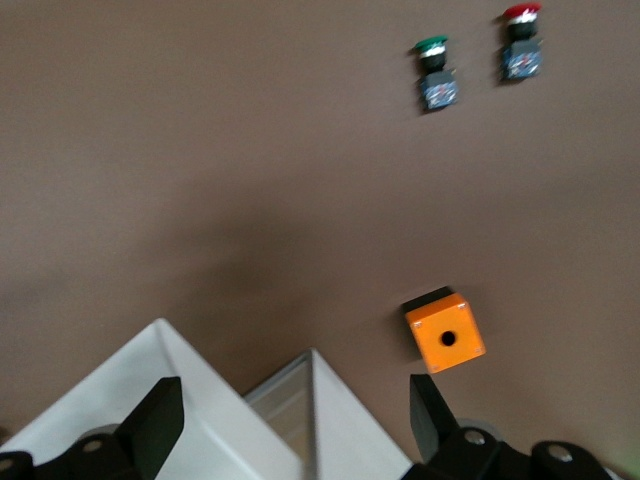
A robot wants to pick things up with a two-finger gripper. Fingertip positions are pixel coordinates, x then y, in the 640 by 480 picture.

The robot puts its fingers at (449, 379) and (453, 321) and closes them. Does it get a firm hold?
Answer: No

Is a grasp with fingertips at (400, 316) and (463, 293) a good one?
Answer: Yes

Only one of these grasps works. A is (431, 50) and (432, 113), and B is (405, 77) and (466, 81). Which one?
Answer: B

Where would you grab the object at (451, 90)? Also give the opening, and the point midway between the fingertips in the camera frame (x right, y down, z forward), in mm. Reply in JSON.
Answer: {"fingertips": [[410, 82], [453, 69]], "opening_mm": 54, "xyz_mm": [133, -201, 468]}

